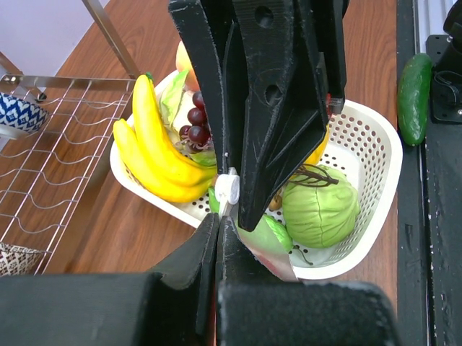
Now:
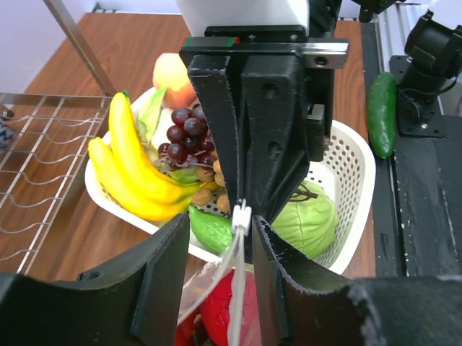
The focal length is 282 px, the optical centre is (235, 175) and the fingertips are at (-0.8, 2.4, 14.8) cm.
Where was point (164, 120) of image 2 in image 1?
[186, 103]
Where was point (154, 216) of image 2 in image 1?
[174, 197]
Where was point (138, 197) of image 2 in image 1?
[159, 178]
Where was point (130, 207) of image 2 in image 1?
[152, 188]
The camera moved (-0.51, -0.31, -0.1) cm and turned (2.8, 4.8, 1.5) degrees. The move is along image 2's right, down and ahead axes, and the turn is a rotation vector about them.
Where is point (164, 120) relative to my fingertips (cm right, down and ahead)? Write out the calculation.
Same point in image 1: (186, 103)
Lens distortion: small
Without the rotation = (186, 103) rotated by (-2.8, -4.8, -1.5) degrees = (160, 118)
Parallax in x = 160 − 164 = -4 px, too small to triangulate
Estimated depth ≈ 37.6 cm
Right of the camera = (x − centre x) × depth ÷ focal length = (164 − 235) × 37.6 ÷ 282 = -9.5 cm
Down from the camera = (y − centre y) × depth ÷ focal length = (120 − 175) × 37.6 ÷ 282 = -7.3 cm
Offset = (right, down, depth) − fingertips = (-9.5, -7.3, 37.6) − (-0.8, 2.4, 14.8) = (-8.7, -9.7, 22.8) cm
If I closed now, would that point be between the fingertips? no
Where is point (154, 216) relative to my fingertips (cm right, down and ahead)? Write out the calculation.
Same point in image 1: (174, 197)
Lens distortion: small
Without the rotation = (174, 197) rotated by (-2.8, -4.8, -1.5) degrees = (149, 214)
Parallax in x = 149 − 154 = -5 px, too small to triangulate
Estimated depth ≈ 38.8 cm
Right of the camera ≈ -11.3 cm
Down from the camera ≈ 5.7 cm
Offset = (right, down, depth) − fingertips = (-11.3, 5.7, 38.8) − (-0.8, 2.4, 14.8) = (-10.5, 3.3, 24.0) cm
If I closed now, would that point be between the fingertips? no
